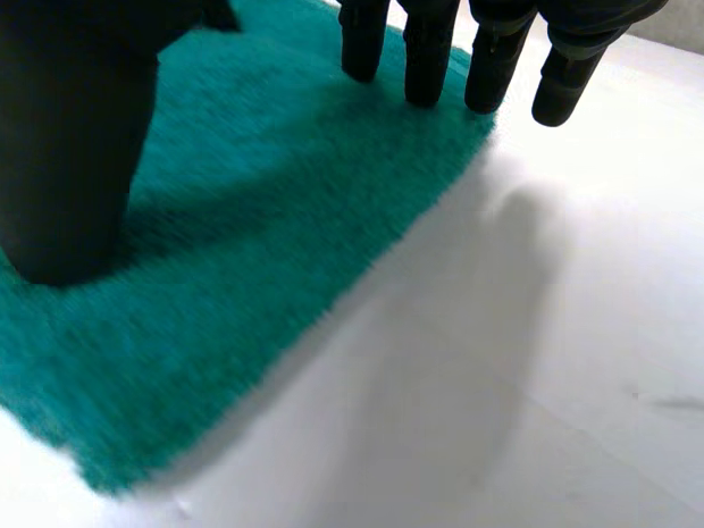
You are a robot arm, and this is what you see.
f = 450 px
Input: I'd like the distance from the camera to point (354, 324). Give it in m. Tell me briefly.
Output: I'd estimate 0.126 m.
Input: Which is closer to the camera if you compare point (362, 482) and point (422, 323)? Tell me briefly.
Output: Point (362, 482), I think.
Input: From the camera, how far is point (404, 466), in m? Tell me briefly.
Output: The camera is 0.101 m from point (404, 466).
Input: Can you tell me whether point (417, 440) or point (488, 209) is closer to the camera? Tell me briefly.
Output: Point (417, 440) is closest.
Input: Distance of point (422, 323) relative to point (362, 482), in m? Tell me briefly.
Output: That's roughly 0.048 m.
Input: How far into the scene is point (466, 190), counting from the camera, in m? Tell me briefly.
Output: Roughly 0.182 m from the viewpoint.
